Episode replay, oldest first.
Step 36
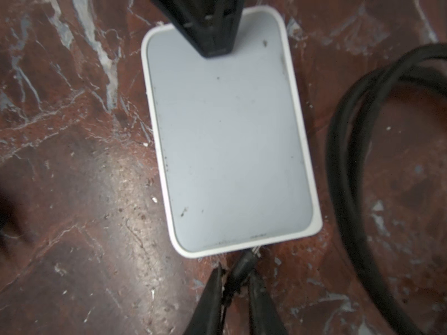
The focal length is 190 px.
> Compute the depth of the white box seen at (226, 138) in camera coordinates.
89 millimeters
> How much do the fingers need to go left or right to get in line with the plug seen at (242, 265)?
6 millimeters to the right
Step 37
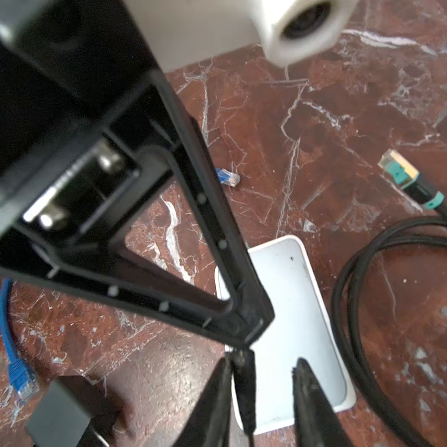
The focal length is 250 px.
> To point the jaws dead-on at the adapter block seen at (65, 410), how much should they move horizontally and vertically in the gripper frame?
132 millimeters to the left; 97 millimeters down
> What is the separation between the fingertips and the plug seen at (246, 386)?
12 millimeters
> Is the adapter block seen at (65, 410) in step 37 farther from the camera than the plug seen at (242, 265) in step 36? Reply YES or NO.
YES
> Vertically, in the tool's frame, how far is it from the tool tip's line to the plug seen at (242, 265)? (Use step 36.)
5 millimeters up
